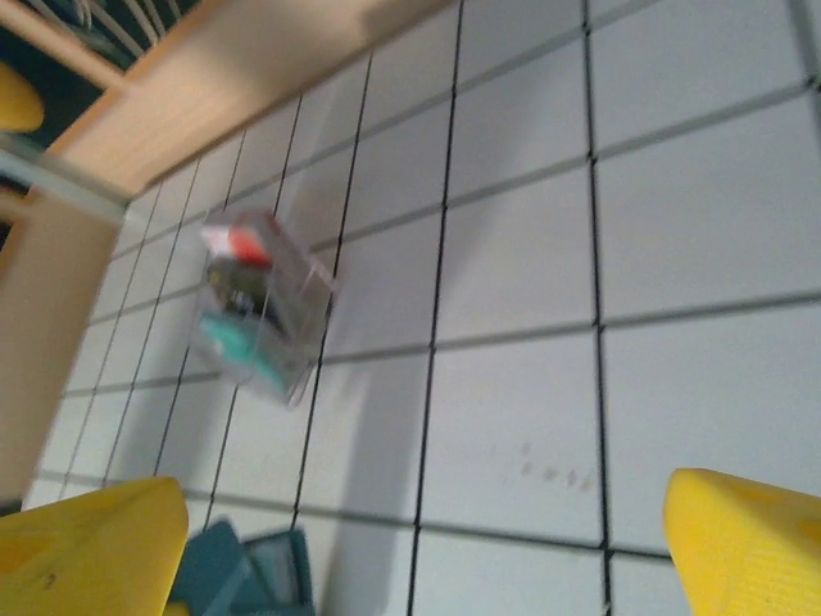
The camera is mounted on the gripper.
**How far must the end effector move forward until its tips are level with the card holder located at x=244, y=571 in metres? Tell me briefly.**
Something like 0.110 m.

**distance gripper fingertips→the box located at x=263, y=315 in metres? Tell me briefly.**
roughly 0.267 m

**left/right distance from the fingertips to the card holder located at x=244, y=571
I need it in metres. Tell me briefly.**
It comes to 0.091 m to the left.

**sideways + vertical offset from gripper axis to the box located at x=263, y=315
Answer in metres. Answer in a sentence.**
It's 0.101 m to the left and 0.080 m down in the gripper's frame.

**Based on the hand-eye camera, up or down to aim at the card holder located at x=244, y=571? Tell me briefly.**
Down, toward the card holder located at x=244, y=571.

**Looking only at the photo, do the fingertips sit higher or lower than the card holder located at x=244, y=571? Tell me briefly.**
The fingertips are higher in the photo.

